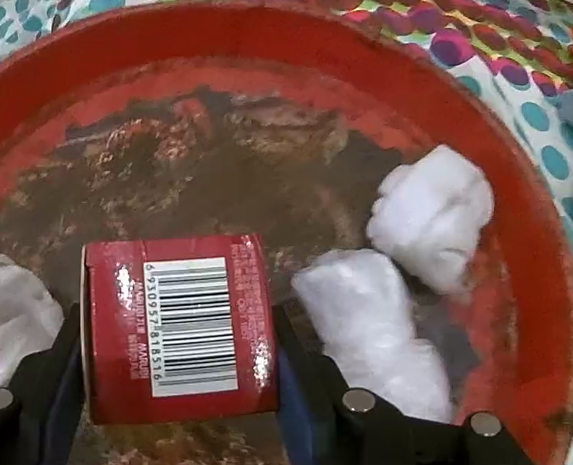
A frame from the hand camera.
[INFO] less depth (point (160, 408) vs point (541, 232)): point (160, 408)
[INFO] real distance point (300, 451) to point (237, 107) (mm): 189
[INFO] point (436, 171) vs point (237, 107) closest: point (436, 171)
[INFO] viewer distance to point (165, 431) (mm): 158
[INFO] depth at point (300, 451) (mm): 80
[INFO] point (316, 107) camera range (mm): 236
